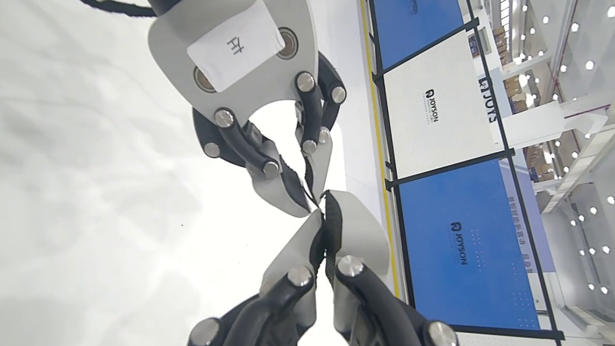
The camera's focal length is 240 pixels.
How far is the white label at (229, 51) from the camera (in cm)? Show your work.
Real size ≈ 3.9 cm
Edge pixels: (201, 71), (274, 21)
Size in pixels = √((274 - 201)² + (71 - 21)²) = 88 px
Depth = focal length × real size / size in pixels = 240 × 3.9 / 88 = 10.6 cm
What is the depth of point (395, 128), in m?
2.198
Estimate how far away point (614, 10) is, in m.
2.707
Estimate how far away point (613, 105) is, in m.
2.858
